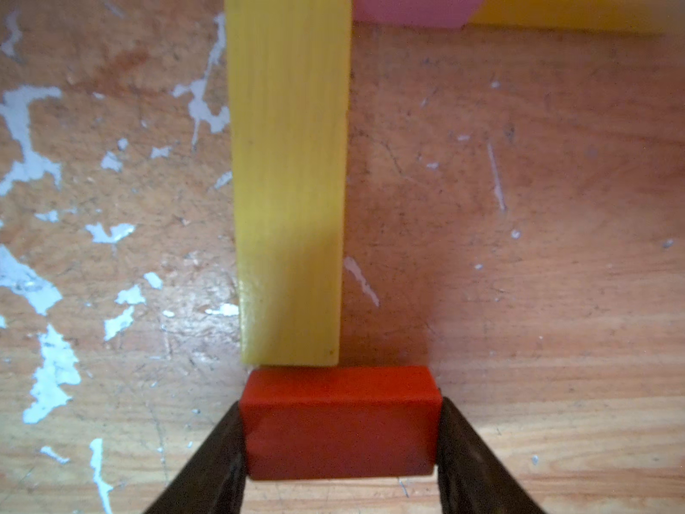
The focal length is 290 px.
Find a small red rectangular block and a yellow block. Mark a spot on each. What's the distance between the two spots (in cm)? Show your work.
Small red rectangular block: pixel (329, 422), depth ≈ 8.5 cm
Yellow block: pixel (289, 38), depth ≈ 7.0 cm
Gap across the image ≈ 9.5 cm
Depth gap = 8.5 - 7.0 = 1.5 cm
Straight-line distance = sqrt(gap across the image^2 + depth gap^2) = sqrt(9.5^2 + 1.5^2) = 9.6 cm
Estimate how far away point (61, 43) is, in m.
0.080
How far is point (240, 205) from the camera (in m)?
0.078
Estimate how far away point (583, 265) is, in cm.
10.0
